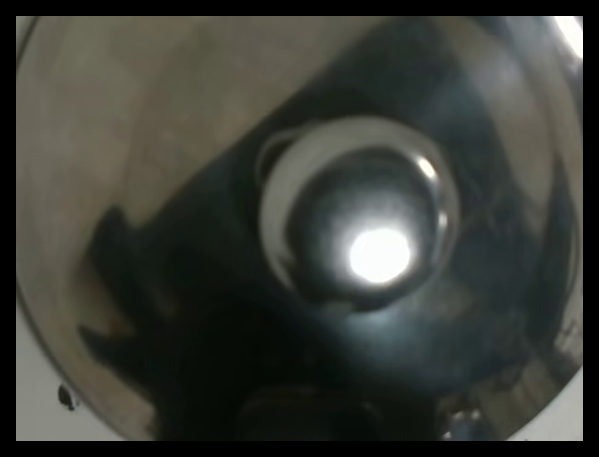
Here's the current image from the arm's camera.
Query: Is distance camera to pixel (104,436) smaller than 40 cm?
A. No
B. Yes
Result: B.
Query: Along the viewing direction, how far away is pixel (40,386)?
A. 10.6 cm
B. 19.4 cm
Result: B.
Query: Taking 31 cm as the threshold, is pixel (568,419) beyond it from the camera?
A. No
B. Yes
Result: A.
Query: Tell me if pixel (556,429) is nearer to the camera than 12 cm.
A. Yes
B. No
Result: B.
